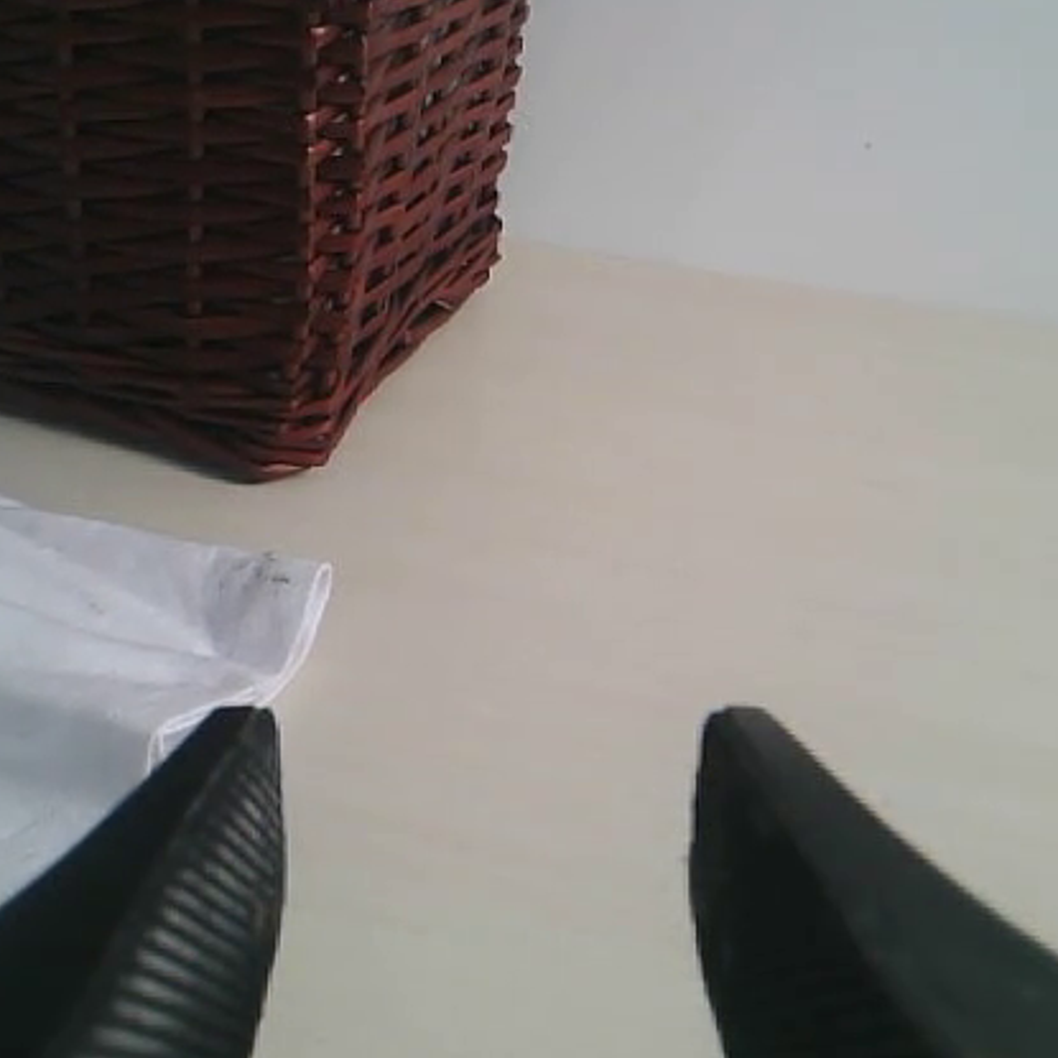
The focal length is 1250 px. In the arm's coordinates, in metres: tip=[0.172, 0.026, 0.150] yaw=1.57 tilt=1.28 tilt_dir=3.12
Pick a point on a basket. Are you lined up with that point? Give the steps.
Basket: at (128, 164)
Spot straight below the gripper: below the image
Error right in the image ≈ -0.108 m
Error up in the image ≈ 0.308 m
Image right, in the arm's axes = (cos(yaw), sin(yaw)) = (cos(1.57), sin(1.57)) = (0.001, 1.000)
Image up, in the arm's axes = (-sin(yaw), cos(yaw)) = (-1.000, 0.001)
Move = error right × image right + error up × image up = -0.108 × (0.001, 1.000) + 0.308 × (-1.000, 0.001) = (-0.308, -0.108) m
Goal = tip + move = (0.172, 0.026) + (-0.308, -0.108) = (-0.136, -0.082) m
Length of the move = √((-0.308)² + (-0.108)²) = 0.326 m
Lined up (within 0.02 m)? 0.326 ≥ 0.02, so no
